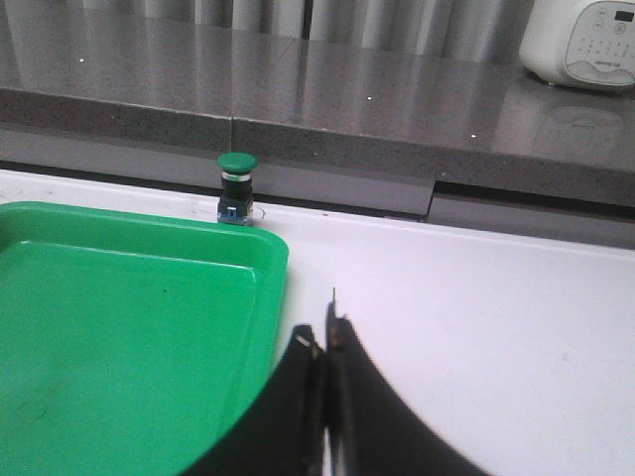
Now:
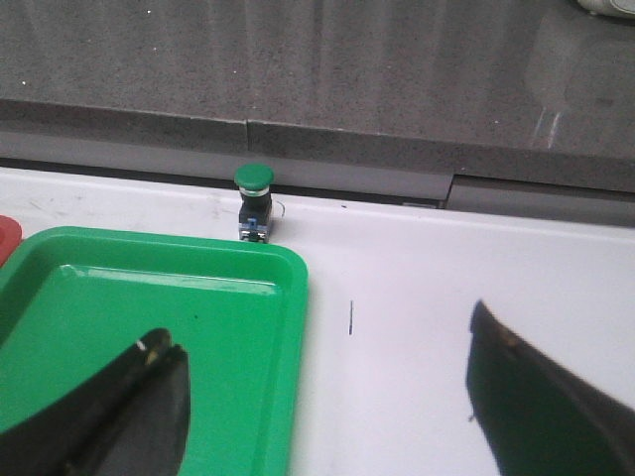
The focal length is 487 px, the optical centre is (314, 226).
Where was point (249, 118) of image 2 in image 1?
[235, 116]
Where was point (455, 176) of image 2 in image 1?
[436, 183]
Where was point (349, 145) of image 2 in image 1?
[333, 146]
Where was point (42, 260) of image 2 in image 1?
[3, 234]
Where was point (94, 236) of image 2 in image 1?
[62, 210]
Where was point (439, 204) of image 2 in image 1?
[420, 219]
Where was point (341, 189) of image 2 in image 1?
[323, 200]
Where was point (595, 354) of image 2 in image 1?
[591, 344]
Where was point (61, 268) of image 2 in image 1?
[20, 243]
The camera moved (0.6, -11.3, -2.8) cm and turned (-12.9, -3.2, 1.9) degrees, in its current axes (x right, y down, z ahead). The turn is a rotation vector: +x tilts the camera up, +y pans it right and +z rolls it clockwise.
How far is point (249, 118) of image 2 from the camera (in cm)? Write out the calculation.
Same point in image 1: (235, 116)
Lens distortion: small
With the camera's turn undone = (235, 116) rotated by (12.9, 3.2, -1.9) degrees = (252, -4)
Parallax in y = -4 - 118 = -122 px
Pixels from centre = -4 - 226 = -230 px
Depth = (focal length · move down - pixels from centre · move ahead) / parallax = (487 · (-11.3) - (-230) · (-2.8)) / (-122) = (-5503.1 - 644) / (-122) = -6147.1 / (-122) = 50.4 cm
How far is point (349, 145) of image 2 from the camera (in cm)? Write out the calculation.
Same point in image 1: (333, 146)
Lens distortion: small
With the camera's turn undone = (333, 146) rotated by (12.9, 3.2, -1.9) degrees = (358, 25)
Parallax in y = 25 - 145 = -120 px
Pixels from centre = 25 - 226 = -201 px
Depth = (focal length · move down - pixels from centre · move ahead) / parallax = (487 · (-11.3) - (-201) · (-2.8)) / (-120) = (-5503.1 - 562.8) / (-120) = -6065.9 / (-120) = 50.5 cm
